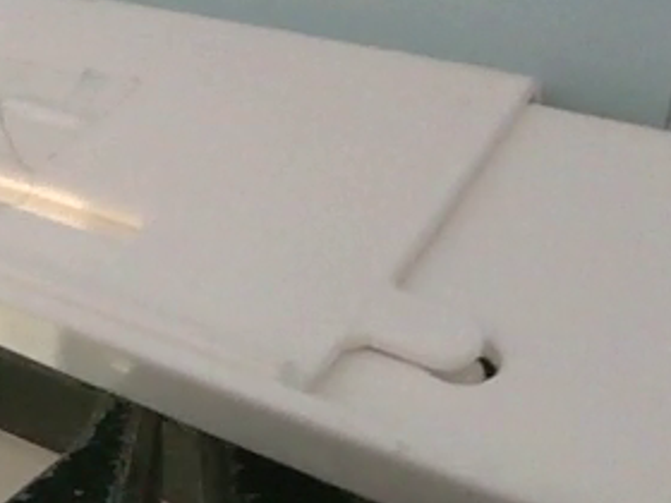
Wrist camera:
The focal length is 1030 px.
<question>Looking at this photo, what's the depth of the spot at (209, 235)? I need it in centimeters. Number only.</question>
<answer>9.9</answer>
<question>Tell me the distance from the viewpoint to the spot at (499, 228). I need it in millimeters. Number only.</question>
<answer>102</answer>
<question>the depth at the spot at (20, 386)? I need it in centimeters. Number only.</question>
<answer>17.6</answer>
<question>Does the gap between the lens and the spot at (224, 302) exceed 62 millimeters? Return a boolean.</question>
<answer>true</answer>
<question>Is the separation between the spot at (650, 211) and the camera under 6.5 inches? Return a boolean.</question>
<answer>true</answer>
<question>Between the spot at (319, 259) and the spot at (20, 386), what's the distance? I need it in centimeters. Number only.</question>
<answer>10.0</answer>
